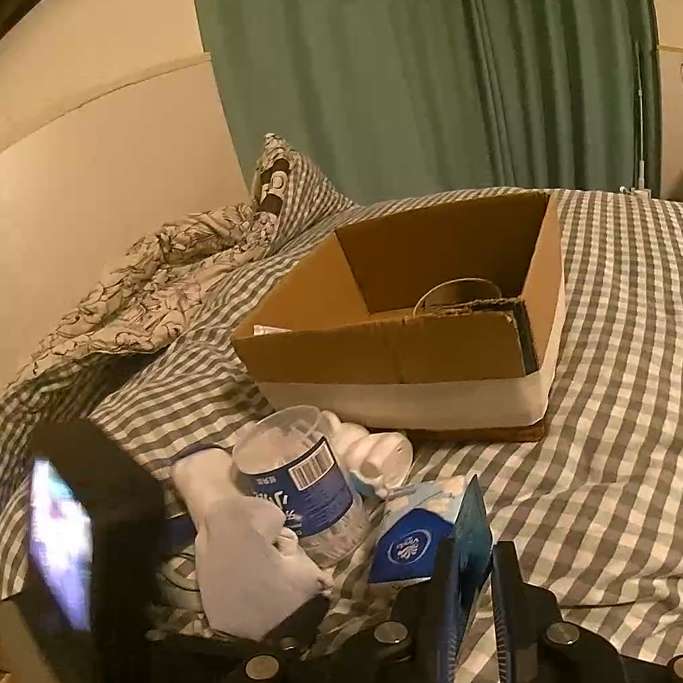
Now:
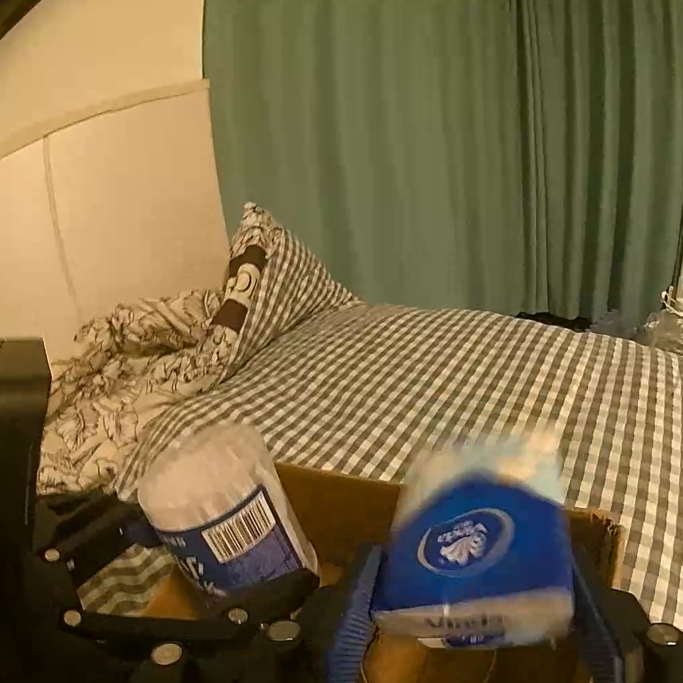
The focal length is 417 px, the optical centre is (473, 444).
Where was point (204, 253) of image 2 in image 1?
[224, 185]
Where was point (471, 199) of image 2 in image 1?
[437, 129]
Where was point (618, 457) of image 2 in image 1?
[568, 234]
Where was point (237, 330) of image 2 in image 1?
[277, 215]
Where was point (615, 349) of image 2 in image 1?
[564, 193]
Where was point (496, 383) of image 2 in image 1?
hidden
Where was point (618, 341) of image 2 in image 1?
[566, 190]
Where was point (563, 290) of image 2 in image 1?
hidden
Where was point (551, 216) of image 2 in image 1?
[512, 139]
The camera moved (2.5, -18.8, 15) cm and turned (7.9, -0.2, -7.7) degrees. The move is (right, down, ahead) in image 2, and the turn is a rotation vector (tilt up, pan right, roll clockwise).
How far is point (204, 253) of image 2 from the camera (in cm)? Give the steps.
Same point in image 1: (224, 185)
Lens distortion: too large to triangulate
Depth by eye ≈ 58.3 cm
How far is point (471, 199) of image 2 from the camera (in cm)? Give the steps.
Same point in image 1: (437, 129)
Lens distortion: too large to triangulate
Depth by eye ≈ 139.3 cm
